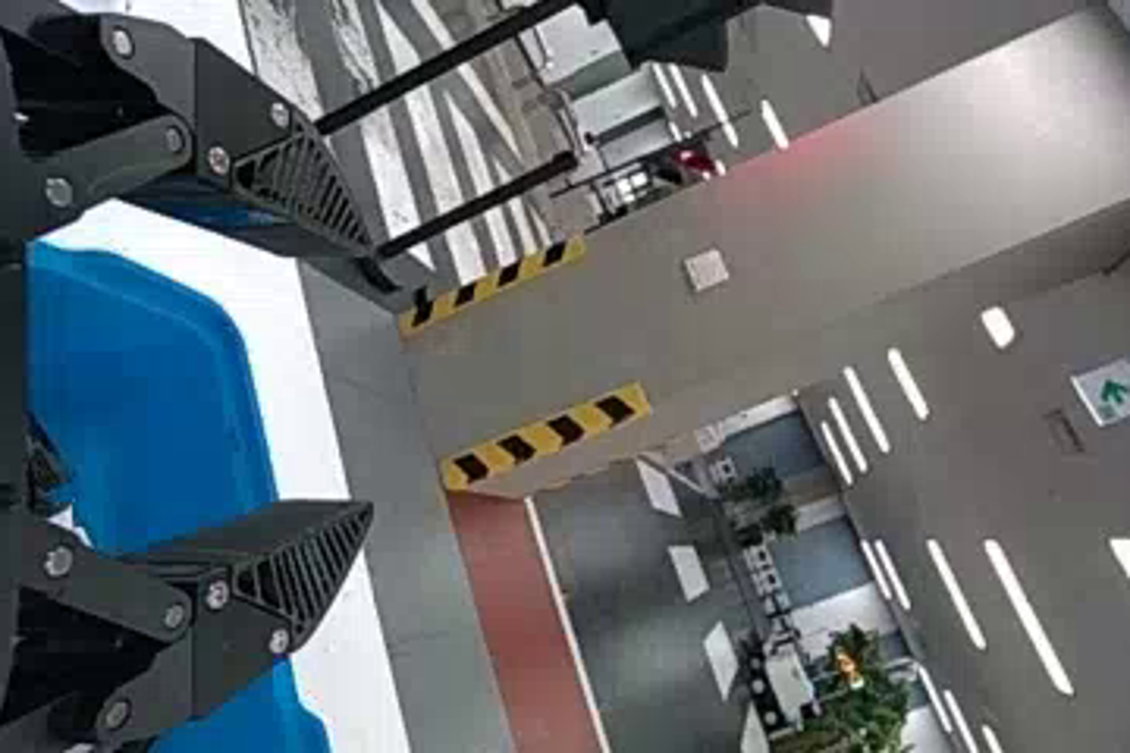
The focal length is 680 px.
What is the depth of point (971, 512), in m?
6.036
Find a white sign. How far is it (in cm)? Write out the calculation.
Pixel: (1115, 390)
Edges: (1105, 365), (1126, 417)
Size in pixels = sqrt((1126 - 1105)^2 + (417 - 365)^2) = 56 px
Actual size: about 22.7 cm
Depth = focal length * actual size / size in pixels = 680 * 22.7 / 56 = 275.6 cm
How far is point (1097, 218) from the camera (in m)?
2.146
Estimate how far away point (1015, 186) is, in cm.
217.2
